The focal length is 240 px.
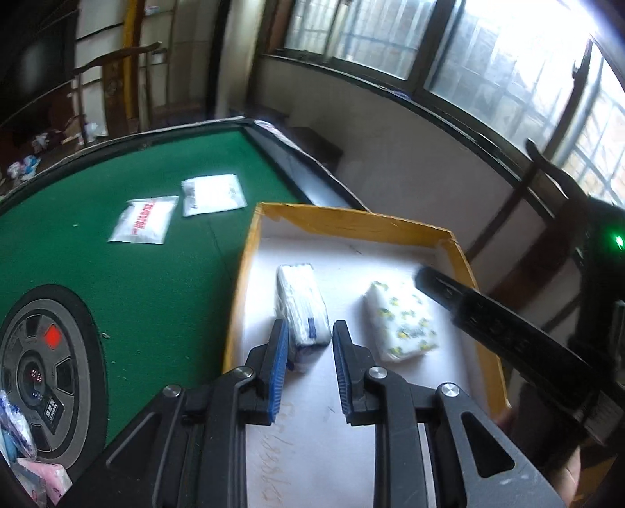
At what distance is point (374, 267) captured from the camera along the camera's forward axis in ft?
0.81

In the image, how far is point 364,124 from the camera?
988mm

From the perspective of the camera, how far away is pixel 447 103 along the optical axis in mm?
727

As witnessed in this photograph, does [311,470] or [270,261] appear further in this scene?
[270,261]

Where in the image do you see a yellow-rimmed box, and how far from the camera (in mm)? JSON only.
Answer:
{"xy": [351, 220], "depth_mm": 245}

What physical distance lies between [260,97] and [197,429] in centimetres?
210.3

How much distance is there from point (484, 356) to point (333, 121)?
1.29m

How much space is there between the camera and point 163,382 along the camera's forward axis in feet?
0.48

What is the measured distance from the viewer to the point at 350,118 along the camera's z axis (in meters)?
1.04

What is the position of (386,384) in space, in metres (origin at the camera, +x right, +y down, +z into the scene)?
(0.025, 0.039, 0.070)

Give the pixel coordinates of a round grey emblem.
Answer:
(43, 371)

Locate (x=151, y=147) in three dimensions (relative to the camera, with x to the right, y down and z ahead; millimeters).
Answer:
(-306, -228, 353)

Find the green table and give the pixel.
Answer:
[97, 242]

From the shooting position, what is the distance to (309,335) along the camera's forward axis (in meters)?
0.12

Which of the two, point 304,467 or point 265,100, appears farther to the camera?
point 265,100

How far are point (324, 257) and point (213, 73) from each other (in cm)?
192.0

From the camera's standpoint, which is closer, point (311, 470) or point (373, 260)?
point (311, 470)

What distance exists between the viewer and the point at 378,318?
0.20 meters

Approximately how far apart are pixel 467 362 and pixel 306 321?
192 mm

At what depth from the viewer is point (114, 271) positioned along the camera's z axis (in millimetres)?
191
